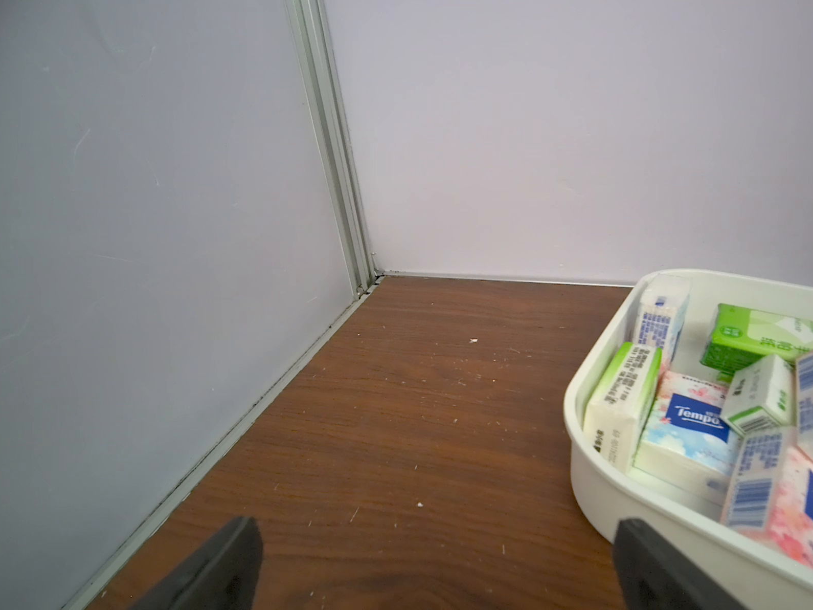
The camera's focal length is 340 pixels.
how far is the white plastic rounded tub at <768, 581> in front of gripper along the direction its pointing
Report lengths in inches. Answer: Around 0.5 in
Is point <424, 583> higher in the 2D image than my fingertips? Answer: No
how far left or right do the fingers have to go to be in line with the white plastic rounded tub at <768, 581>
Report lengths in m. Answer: Right 0.123 m
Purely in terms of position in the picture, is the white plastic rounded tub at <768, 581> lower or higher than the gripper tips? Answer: Lower
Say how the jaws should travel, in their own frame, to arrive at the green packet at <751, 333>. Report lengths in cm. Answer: Right 21.8 cm; down 2.4 cm; forward 15.3 cm
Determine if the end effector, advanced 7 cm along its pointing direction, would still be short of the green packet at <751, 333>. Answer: Yes
